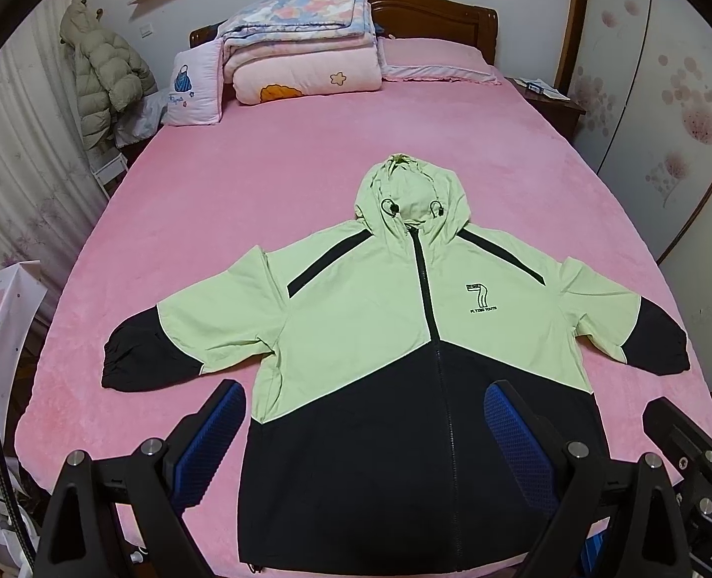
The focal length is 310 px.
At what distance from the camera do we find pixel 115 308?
1.826ft

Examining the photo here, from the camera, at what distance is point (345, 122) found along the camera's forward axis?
0.942m

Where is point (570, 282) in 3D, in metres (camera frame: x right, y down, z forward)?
(0.430, -0.017, 0.509)

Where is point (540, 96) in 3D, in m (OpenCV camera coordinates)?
(1.057, -1.129, 1.284)

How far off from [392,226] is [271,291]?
273 mm

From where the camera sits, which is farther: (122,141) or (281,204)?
(122,141)

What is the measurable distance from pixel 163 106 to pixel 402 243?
1654 millimetres

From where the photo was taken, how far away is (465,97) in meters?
1.085

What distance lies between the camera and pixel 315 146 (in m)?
0.853

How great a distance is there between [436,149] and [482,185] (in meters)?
0.198

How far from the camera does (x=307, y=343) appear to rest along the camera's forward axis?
1.569 feet

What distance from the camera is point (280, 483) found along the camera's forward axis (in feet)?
1.147

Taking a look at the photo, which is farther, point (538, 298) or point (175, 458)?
point (538, 298)

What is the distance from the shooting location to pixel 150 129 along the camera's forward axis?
1297 mm

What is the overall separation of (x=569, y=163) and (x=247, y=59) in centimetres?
129.5

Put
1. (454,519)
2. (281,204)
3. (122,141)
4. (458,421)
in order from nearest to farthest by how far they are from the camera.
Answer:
(454,519) → (458,421) → (281,204) → (122,141)

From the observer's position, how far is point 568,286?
507mm

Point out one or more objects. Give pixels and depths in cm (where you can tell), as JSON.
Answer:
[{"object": "headboard", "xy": [441, 11]}, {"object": "plush pink bed", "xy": [273, 180], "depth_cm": 76.1}]
